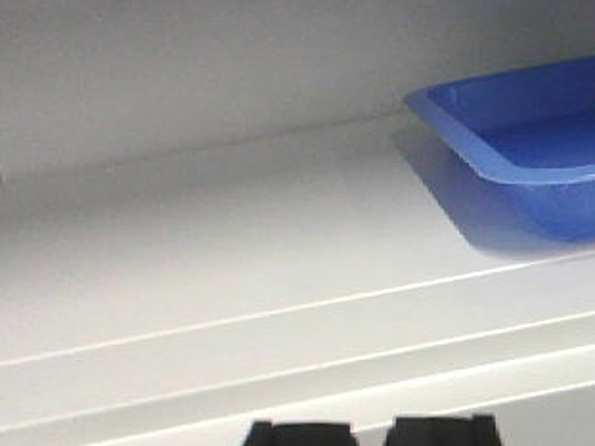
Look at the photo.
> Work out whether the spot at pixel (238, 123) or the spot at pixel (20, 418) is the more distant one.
The spot at pixel (238, 123)
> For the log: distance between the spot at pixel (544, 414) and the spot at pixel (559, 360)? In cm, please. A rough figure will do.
2 cm
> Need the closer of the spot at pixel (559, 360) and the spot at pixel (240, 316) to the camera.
The spot at pixel (559, 360)
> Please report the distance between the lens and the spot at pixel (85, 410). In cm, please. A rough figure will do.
27 cm
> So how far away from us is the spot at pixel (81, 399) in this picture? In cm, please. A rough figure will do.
28 cm
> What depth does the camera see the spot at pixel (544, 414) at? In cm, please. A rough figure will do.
25 cm
